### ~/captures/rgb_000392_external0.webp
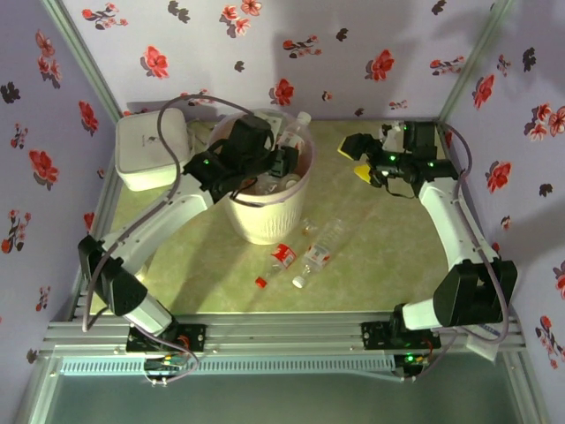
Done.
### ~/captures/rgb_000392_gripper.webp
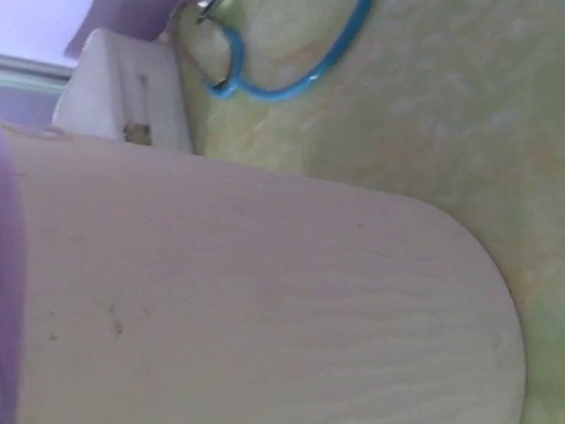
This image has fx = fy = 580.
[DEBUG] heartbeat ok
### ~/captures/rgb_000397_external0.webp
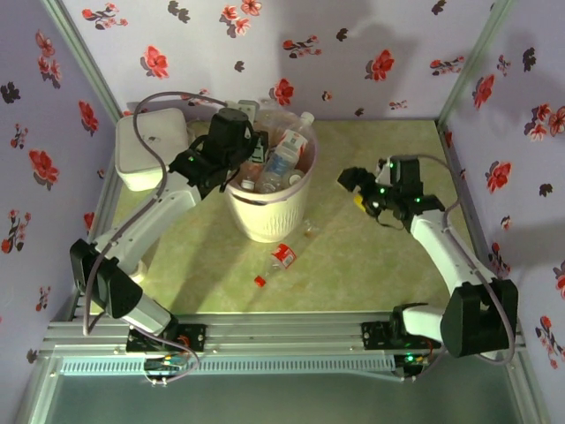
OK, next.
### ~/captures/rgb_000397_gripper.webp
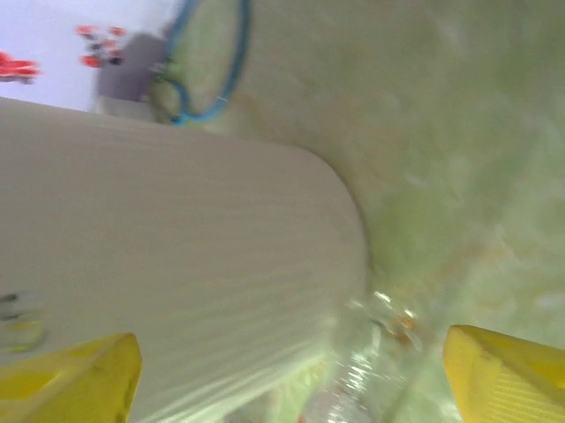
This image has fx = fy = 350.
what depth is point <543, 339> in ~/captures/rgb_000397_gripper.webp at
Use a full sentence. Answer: The distance between the camera and point <543, 339> in ~/captures/rgb_000397_gripper.webp comes out to 19.3 centimeters.
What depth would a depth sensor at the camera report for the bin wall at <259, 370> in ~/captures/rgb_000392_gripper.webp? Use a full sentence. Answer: The camera depth at the bin wall at <259, 370> in ~/captures/rgb_000392_gripper.webp is 18.9 centimeters.
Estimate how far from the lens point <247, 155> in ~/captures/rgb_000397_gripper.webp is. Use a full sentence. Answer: Measured from the camera, point <247, 155> in ~/captures/rgb_000397_gripper.webp is 24.4 centimeters away.
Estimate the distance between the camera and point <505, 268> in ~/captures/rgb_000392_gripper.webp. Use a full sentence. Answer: The distance between the camera and point <505, 268> in ~/captures/rgb_000392_gripper.webp comes out to 34.4 centimeters.
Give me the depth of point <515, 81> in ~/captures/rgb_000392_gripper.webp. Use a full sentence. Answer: Relative to the camera, point <515, 81> in ~/captures/rgb_000392_gripper.webp sits at a depth of 34.8 centimeters.
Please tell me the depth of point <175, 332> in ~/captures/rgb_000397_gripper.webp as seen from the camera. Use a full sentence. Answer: The camera is separated from point <175, 332> in ~/captures/rgb_000397_gripper.webp by 16.6 centimeters.
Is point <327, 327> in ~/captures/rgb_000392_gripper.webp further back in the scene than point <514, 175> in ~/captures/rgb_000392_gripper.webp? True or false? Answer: False.
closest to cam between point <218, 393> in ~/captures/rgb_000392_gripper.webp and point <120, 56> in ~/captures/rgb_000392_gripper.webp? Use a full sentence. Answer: Between point <218, 393> in ~/captures/rgb_000392_gripper.webp and point <120, 56> in ~/captures/rgb_000392_gripper.webp, the lens is nearest to point <218, 393> in ~/captures/rgb_000392_gripper.webp.
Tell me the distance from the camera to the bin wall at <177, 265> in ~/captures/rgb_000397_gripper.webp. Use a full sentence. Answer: The bin wall at <177, 265> in ~/captures/rgb_000397_gripper.webp sits 17.2 centimeters from the camera.
